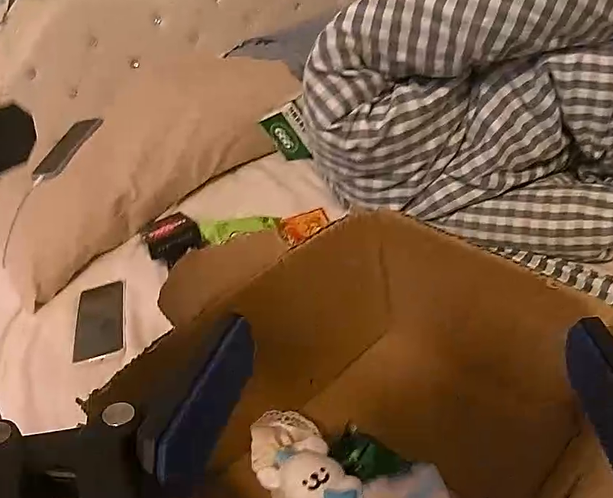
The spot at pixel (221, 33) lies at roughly 120.4cm from the camera.
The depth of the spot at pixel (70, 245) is 65.6cm.
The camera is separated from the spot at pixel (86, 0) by 95.4cm.
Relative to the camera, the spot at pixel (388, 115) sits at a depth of 44.0cm.
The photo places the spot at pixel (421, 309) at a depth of 40.4cm.
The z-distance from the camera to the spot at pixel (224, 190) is 78.1cm.
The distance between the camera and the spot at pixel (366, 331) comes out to 43.7cm.
